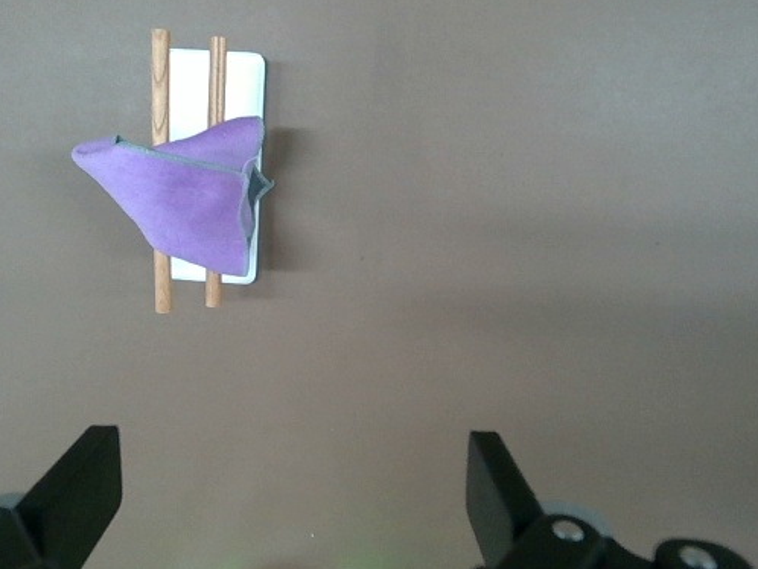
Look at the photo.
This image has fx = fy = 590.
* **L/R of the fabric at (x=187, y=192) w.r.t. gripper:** Left
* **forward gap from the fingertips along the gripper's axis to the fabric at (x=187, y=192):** 34.0cm
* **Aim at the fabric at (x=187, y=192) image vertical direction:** Up
